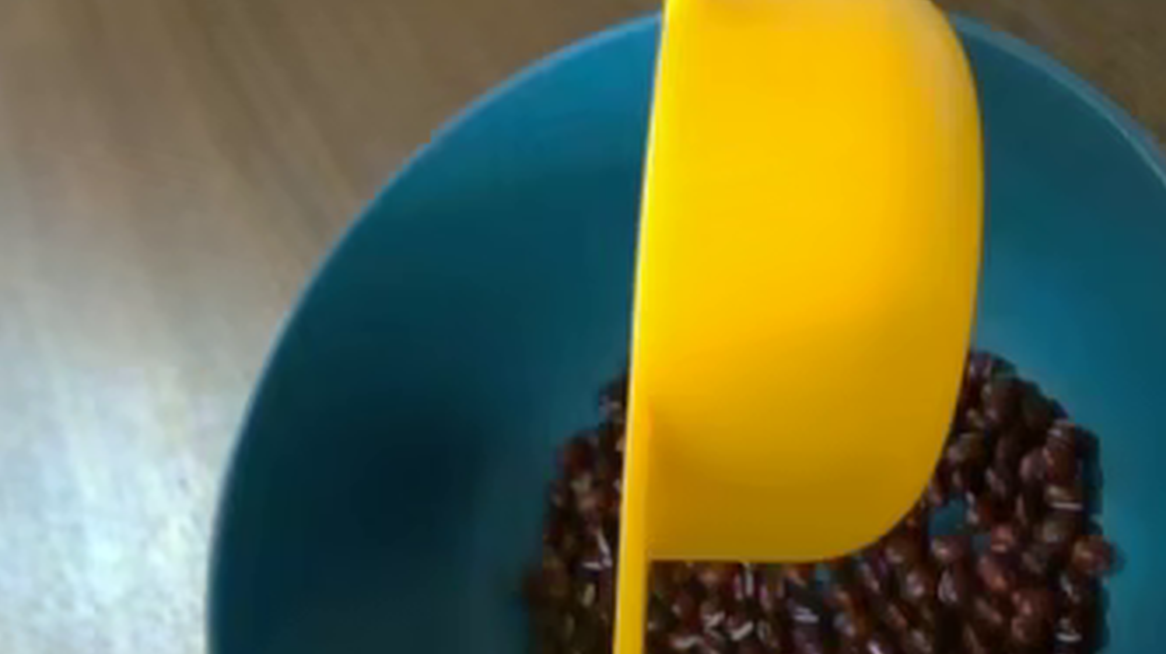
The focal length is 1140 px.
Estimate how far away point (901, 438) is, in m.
0.106
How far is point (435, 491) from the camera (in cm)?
24.1
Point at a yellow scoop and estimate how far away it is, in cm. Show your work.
Location: (814, 127)
Edges: (632, 352), (956, 381)
Size in pixels = sqrt((956 - 632)^2 + (381 - 352)^2) = 325 px
Physical size: about 3.1 cm
Distance = focal length * physical size / size in pixels = 1140 * 3.1 / 325 = 10.9 cm
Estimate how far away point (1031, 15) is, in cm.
30.2
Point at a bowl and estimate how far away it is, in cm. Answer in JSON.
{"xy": [449, 354], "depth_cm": 24.1}
